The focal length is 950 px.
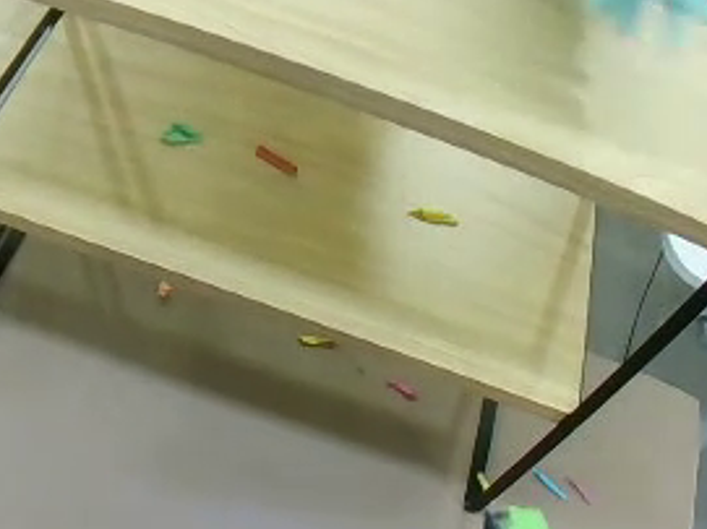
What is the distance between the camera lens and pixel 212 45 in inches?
15.17

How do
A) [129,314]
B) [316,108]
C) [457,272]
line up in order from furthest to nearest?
[129,314] > [316,108] > [457,272]

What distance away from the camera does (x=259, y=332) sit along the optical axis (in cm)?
70.2

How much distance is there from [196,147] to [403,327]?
0.558 ft

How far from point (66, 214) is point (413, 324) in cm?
21.2

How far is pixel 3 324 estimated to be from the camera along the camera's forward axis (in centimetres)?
64.4

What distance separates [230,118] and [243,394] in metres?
0.201

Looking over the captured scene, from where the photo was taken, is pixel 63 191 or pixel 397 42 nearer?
pixel 397 42

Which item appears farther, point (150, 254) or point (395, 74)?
point (150, 254)

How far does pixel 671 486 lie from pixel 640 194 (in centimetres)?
41.4

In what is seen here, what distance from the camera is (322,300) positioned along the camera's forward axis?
0.540 meters

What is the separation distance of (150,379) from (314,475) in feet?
0.445

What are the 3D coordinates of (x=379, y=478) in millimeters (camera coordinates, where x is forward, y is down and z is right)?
(664, 153, 21)

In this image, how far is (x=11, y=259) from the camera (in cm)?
67.5

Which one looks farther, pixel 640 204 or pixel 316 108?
pixel 316 108

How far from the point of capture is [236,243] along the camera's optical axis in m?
0.545

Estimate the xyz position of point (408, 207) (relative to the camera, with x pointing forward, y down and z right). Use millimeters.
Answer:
(598, -36, 35)

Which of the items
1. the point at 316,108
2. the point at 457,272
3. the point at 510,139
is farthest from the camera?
the point at 316,108

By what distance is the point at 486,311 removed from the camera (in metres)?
0.570

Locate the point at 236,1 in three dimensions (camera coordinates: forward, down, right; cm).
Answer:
(39.4, -11.4, -4.9)

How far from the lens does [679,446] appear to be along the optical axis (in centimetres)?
75.4

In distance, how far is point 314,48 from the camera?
391mm
